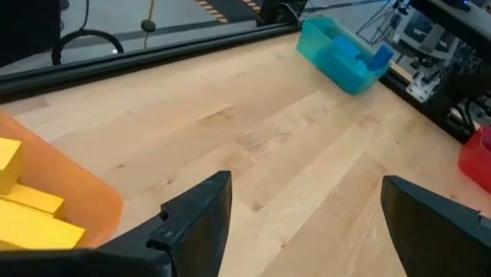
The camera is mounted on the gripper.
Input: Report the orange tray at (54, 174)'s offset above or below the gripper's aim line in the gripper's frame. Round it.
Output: Down 6 cm
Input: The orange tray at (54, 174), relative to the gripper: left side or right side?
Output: Left
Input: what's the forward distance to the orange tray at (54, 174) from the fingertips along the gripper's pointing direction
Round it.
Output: 14 cm
